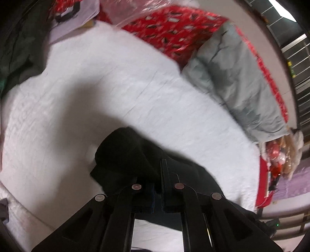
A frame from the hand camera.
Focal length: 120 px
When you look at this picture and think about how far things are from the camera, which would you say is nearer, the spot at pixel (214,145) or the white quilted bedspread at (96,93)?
The white quilted bedspread at (96,93)

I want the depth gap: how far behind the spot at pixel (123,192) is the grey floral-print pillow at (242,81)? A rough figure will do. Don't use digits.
Twenty-one centimetres

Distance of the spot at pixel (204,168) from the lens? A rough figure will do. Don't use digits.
Twenty-eight centimetres

